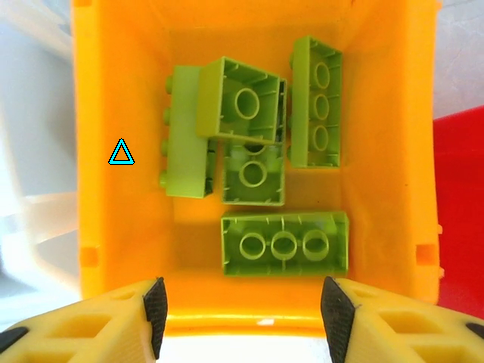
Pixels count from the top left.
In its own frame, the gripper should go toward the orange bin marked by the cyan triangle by 5cm left and 3cm up.
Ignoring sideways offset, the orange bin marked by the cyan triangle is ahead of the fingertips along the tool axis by 4cm.
